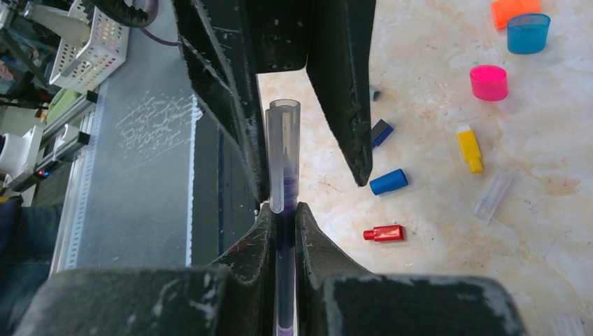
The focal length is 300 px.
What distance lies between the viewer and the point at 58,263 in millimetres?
636

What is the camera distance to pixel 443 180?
259mm

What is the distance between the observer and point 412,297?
0.033 meters

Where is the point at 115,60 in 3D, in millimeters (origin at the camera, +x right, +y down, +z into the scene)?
(-430, -259, 709)

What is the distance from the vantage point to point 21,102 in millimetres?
2877

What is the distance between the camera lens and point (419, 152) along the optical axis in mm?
277

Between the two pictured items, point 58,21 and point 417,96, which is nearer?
point 417,96

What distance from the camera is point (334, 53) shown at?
4.66 inches

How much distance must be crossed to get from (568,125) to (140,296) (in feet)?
0.953

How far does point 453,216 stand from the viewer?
247mm

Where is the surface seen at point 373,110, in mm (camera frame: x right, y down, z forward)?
(80, -62, 317)

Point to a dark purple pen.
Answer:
(283, 245)

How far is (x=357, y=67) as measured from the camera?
10.5 centimetres

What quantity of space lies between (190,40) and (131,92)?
2.060ft

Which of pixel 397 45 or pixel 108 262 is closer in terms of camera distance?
pixel 397 45

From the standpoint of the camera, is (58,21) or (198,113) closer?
(198,113)

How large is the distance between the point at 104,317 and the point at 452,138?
284 millimetres

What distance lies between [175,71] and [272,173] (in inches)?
21.24
